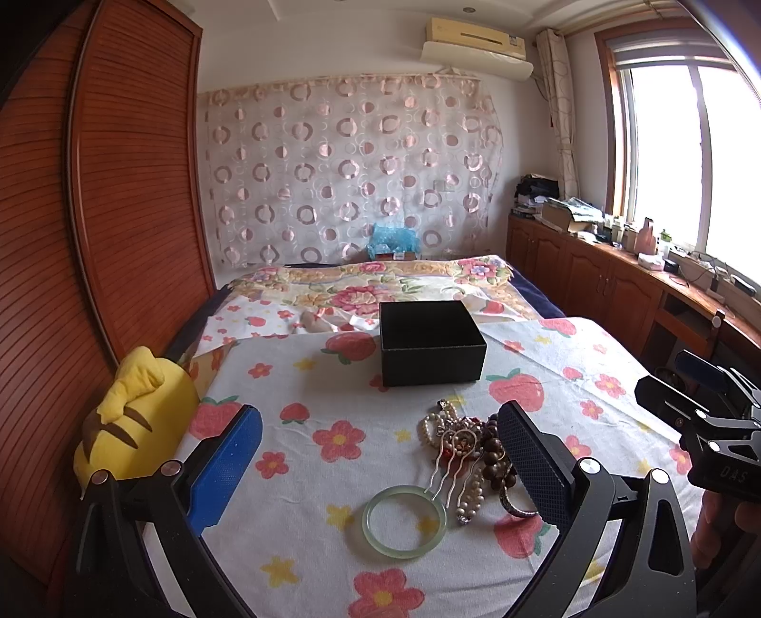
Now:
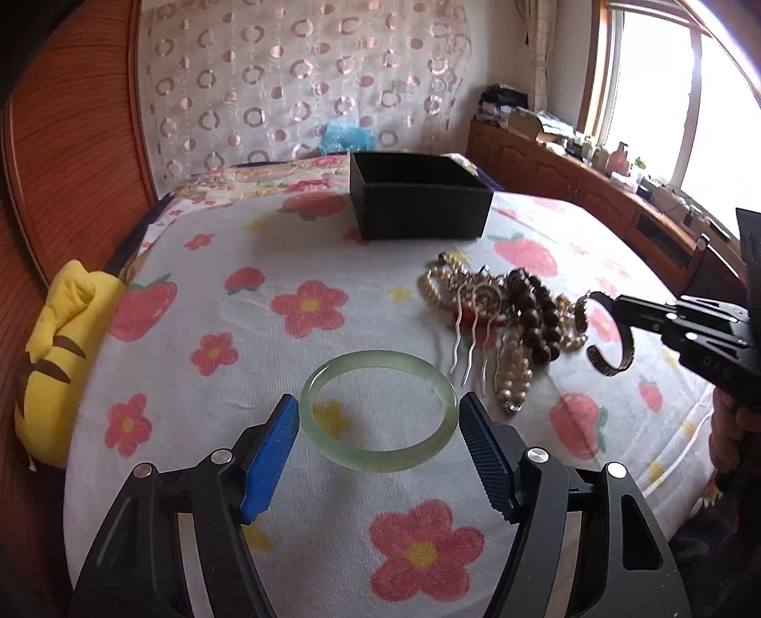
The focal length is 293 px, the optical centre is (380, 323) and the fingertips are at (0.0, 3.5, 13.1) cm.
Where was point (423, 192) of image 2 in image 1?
[428, 354]
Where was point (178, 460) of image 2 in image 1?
[244, 528]
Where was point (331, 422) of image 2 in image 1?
[342, 517]
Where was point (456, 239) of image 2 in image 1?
[458, 383]
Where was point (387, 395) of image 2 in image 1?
[380, 505]
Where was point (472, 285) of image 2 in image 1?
[454, 431]
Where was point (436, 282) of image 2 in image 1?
[431, 425]
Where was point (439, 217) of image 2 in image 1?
[443, 369]
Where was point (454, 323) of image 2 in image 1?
[436, 458]
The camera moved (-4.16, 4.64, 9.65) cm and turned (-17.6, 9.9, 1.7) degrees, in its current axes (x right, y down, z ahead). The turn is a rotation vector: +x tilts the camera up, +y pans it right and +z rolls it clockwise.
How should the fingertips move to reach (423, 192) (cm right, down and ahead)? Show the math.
In image 1: (428, 354)
Lens distortion: too large to triangulate
Depth by eye ≈ 24.0 cm
Right of the camera ≈ 3.9 cm
Down from the camera ≈ -11.6 cm
Offset = (right, down, depth) - fingertips = (3.9, -11.6, 24.0) - (0.0, 3.5, 13.1) = (3.9, -15.1, 10.9) cm
Would the fingertips close on that exact spot? no
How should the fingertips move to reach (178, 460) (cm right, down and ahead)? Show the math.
In image 1: (244, 528)
Lens distortion: too large to triangulate
Depth by eye ≈ 11.8 cm
Right of the camera ≈ -11.0 cm
Down from the camera ≈ 7.5 cm
Offset = (right, down, depth) - fingertips = (-11.0, 7.5, 11.8) - (0.0, 3.5, 13.1) = (-11.0, 4.0, -1.3) cm
Would the fingertips close on that exact spot? no
